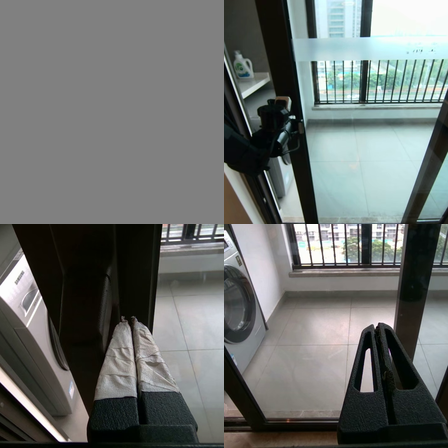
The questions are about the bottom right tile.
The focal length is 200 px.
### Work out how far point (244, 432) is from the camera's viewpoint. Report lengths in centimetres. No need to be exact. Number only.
113

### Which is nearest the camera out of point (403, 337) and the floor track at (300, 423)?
point (403, 337)

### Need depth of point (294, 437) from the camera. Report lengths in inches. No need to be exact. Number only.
42

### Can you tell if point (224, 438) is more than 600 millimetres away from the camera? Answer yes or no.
yes

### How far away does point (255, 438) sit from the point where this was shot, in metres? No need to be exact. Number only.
1.09

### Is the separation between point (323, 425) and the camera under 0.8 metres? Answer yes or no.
no

